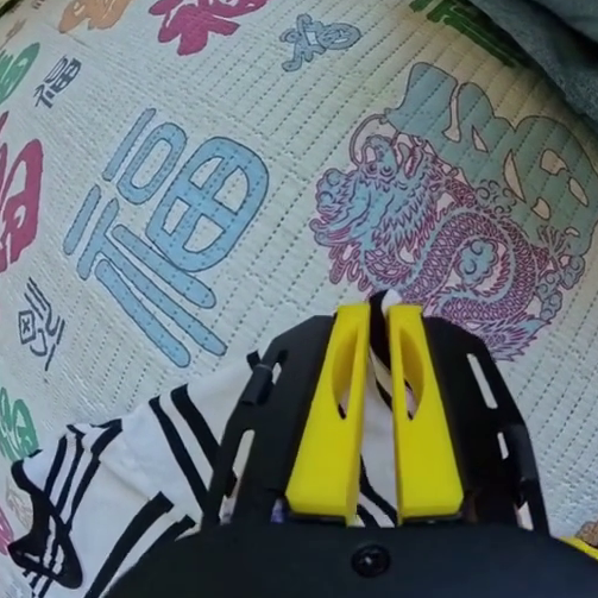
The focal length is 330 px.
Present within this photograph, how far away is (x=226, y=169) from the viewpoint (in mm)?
191

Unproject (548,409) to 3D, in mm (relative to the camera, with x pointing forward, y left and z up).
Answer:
(147, -138, -65)

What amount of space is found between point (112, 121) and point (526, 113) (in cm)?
28.8

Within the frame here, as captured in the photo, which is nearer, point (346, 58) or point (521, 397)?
point (521, 397)

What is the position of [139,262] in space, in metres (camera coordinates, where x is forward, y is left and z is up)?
(0.199, 0.100, 0.022)

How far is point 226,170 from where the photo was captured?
191 millimetres

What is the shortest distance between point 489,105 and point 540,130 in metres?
0.037

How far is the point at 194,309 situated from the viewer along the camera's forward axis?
189mm

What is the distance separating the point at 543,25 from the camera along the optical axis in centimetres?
12.1

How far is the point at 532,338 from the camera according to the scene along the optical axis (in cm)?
15.2

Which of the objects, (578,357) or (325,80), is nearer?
(578,357)

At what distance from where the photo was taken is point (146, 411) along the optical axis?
7.63 inches

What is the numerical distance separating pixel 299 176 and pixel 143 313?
12.2 cm

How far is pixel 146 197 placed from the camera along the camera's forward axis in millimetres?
201

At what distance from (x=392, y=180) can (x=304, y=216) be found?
0.053 m

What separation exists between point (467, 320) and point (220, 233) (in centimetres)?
14.5

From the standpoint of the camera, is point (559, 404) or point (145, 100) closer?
point (559, 404)

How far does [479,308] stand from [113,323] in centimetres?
21.8

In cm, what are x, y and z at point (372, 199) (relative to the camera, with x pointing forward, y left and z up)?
(17.4, -3.9, 5.4)

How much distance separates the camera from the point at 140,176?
0.204 metres

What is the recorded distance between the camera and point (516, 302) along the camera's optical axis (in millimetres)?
155
